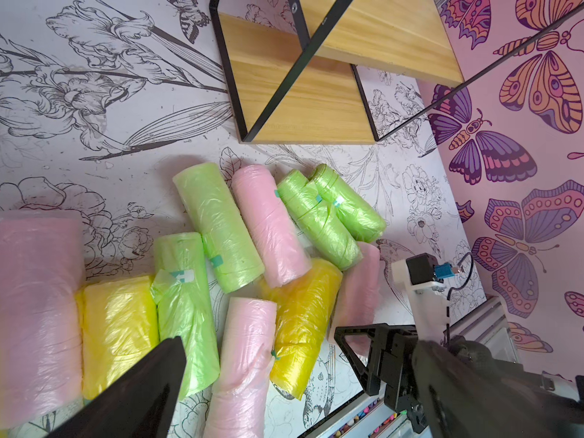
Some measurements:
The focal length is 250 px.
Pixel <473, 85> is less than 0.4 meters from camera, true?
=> No.
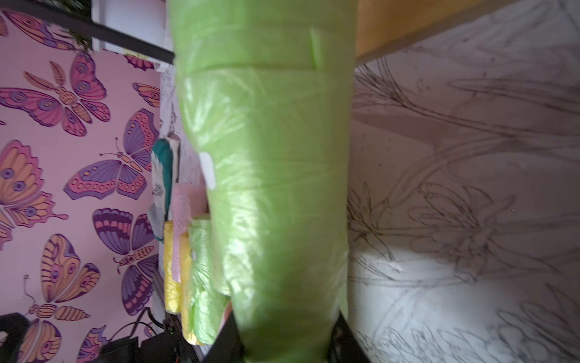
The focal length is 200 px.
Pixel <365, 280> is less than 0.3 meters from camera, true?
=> Yes.
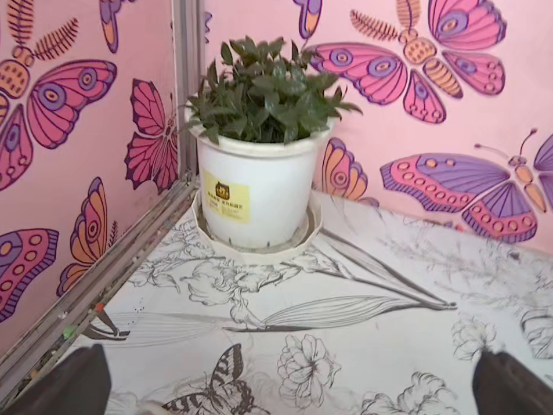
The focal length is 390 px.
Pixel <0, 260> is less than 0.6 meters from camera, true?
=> Yes.
